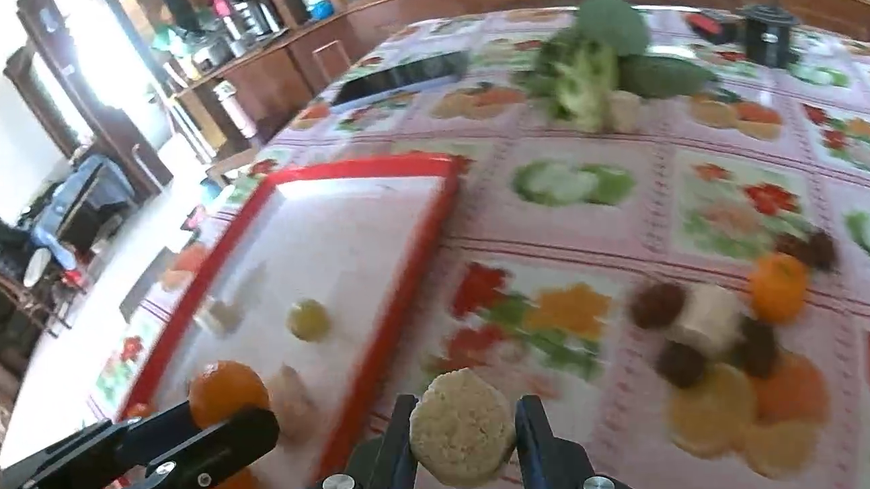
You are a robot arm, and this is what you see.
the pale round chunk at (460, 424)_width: 26 mm.
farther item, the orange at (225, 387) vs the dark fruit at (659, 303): The dark fruit.
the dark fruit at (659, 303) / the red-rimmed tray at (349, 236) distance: 216 mm.
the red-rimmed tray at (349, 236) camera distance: 294 mm.
